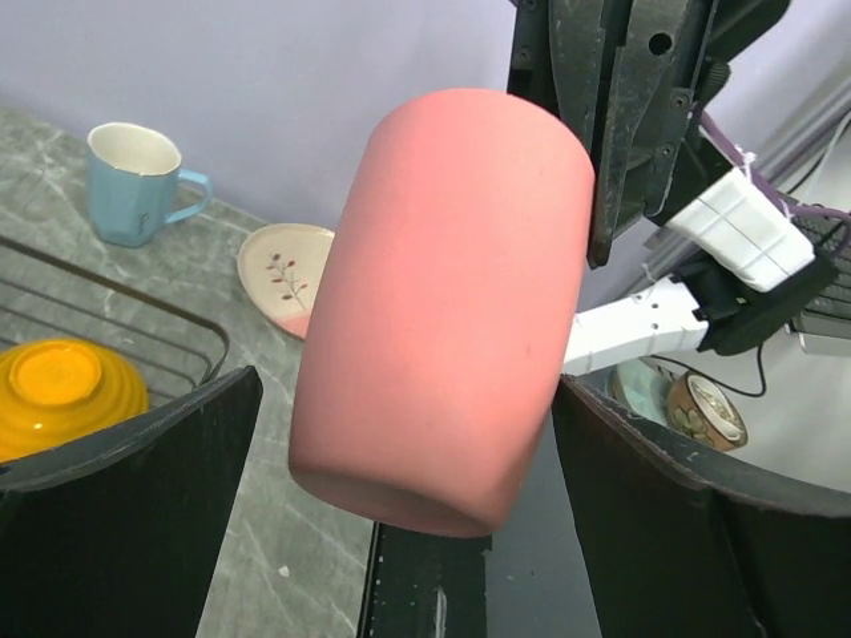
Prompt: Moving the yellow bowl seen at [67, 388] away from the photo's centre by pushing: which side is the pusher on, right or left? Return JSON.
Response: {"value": "right"}

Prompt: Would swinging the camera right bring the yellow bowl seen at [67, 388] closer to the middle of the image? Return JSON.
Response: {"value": "no"}

